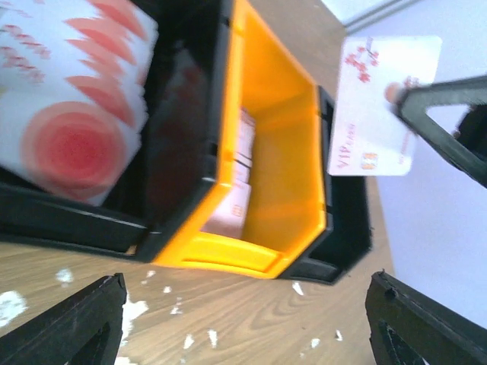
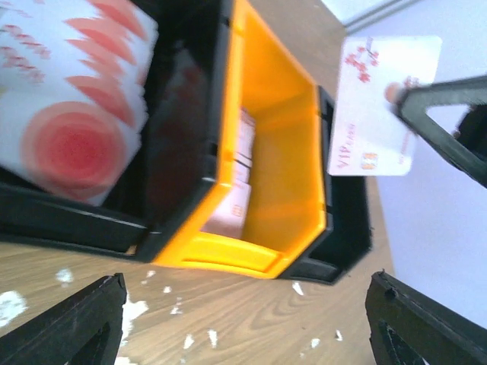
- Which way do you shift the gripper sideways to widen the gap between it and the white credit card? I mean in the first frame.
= left
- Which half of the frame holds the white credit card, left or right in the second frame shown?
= right
